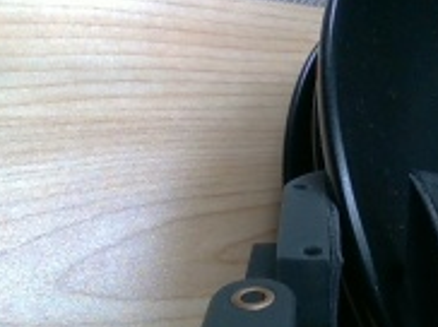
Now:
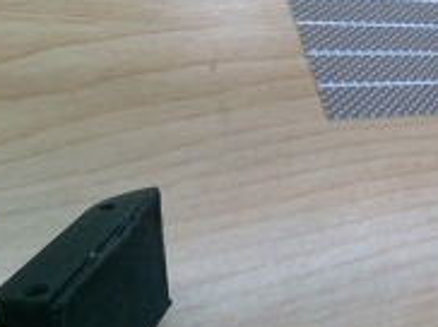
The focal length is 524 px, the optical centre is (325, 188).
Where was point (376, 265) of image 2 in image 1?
[56, 94]
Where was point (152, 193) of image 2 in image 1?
out of view
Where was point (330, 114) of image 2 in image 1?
out of view
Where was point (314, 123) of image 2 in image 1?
out of view
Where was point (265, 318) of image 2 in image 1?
out of view
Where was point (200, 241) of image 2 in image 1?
out of view
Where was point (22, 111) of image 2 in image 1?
out of view
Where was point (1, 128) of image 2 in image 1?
out of view
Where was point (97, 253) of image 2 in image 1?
on the gripper
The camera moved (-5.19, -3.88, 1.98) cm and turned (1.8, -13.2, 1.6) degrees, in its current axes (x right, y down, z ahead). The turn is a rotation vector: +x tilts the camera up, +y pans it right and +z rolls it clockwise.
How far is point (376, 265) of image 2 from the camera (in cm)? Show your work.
In image 1: (56, 94)
Lens distortion: small
Without the rotation = (56, 94) rotated by (-1.8, 13.2, -1.6) degrees = (193, 123)
Shift in x = 193 - 376 = -183 px
Pixels from centre = 193 - 325 = -132 px
Depth = (focal length * move right - pixels from centre * move ahead) / shift = (524 * (-5.19) - (-132) * 1.98) / (-183) = (-2719.56 - (-261.36)) / (-183) = -2458.2 / (-183) = 13.4 cm
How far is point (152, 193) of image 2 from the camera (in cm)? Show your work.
In image 1: out of view, so can't triangulate
Estimated depth ~ 8.9 cm
